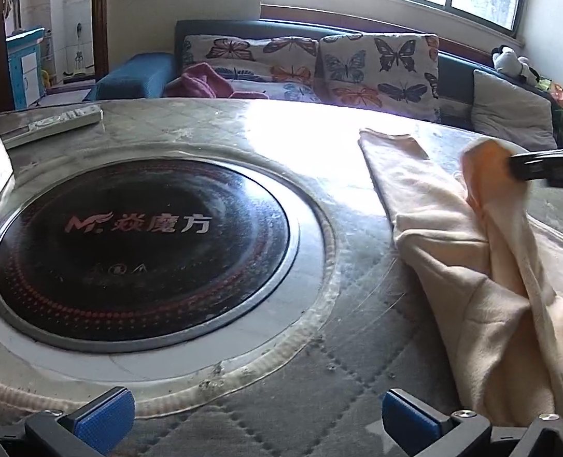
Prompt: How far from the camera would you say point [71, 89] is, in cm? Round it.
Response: 317 cm

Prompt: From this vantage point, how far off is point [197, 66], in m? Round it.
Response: 1.48 m

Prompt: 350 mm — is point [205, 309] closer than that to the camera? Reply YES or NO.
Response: YES

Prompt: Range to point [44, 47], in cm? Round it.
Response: 305 cm

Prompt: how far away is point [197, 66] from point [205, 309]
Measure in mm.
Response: 1488 mm

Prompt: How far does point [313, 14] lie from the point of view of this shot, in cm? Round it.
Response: 205 cm

